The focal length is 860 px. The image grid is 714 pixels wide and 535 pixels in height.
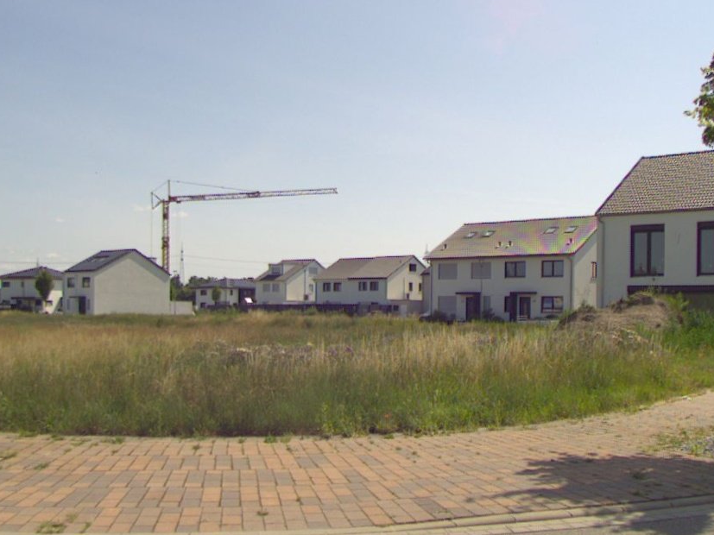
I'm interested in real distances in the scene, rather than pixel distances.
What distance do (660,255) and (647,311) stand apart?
13830 millimetres

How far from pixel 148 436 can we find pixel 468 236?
71262 millimetres

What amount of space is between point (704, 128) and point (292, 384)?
6.07 meters

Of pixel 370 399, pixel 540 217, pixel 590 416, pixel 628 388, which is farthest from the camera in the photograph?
pixel 540 217

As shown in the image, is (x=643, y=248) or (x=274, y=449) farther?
(x=643, y=248)

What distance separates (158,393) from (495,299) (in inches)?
2545

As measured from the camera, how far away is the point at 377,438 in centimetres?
964

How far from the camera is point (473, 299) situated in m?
75.7

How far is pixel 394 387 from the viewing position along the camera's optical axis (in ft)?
36.3

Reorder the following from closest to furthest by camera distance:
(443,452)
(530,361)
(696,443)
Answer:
(443,452) < (696,443) < (530,361)

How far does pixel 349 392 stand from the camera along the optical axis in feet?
35.7

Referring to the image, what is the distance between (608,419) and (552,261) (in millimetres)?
61691

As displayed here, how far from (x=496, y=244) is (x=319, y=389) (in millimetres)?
66062

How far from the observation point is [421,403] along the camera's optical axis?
1069 centimetres

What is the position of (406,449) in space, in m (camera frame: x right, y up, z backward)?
(0.52, -1.86, -9.03)

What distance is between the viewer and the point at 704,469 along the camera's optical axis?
8352mm

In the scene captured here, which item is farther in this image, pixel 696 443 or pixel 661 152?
pixel 661 152

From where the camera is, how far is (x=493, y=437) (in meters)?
9.85

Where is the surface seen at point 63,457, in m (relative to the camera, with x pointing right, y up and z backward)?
(-2.96, -1.85, -8.39)

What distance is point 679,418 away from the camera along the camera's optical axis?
1183cm

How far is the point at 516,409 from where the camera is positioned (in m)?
11.3

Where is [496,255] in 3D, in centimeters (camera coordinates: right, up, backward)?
(1186, 91, -7462)

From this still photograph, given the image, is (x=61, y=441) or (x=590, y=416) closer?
(x=61, y=441)
